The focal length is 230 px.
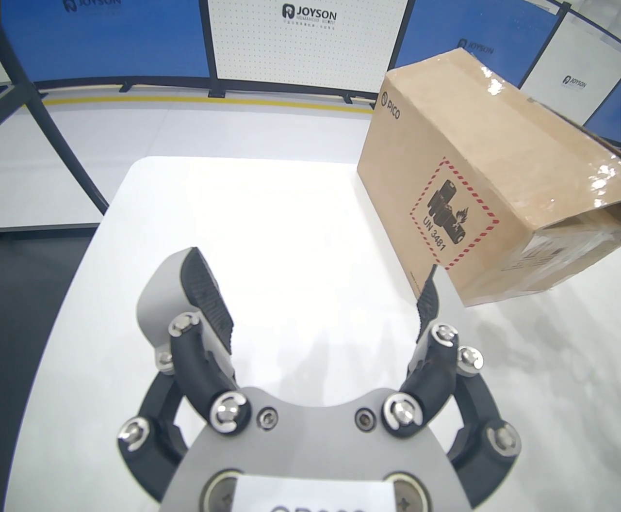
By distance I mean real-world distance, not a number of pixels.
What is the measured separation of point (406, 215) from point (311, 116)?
75.41 inches

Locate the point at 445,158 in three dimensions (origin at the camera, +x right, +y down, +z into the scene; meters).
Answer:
(0.128, -0.098, 0.228)

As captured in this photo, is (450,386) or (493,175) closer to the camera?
(450,386)

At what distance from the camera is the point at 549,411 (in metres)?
0.24

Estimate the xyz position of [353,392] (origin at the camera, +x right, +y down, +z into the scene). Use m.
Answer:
(0.037, 0.139, 0.232)

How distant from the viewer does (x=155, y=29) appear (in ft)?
4.99

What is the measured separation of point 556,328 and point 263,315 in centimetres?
40.1

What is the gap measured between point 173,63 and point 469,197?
2.46m

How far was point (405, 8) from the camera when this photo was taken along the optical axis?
1621mm

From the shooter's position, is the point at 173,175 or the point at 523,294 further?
the point at 173,175

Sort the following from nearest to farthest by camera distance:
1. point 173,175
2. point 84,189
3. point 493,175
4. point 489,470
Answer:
1. point 489,470
2. point 493,175
3. point 173,175
4. point 84,189

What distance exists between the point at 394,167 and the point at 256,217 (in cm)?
21.0

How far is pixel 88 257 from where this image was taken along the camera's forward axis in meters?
0.28

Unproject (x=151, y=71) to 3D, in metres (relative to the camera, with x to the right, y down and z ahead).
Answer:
(-1.324, -1.482, 1.729)

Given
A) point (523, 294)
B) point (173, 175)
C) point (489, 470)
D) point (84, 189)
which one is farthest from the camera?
point (84, 189)

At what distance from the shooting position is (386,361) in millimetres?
254

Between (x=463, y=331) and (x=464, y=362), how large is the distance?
0.01 m

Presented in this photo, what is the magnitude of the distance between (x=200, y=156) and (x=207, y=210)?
1297 millimetres

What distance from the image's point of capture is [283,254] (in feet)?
1.05

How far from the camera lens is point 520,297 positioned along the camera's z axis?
0.32 m

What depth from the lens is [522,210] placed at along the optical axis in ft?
0.55

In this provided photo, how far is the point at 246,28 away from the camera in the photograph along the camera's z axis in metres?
1.62

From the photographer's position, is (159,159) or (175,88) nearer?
(159,159)
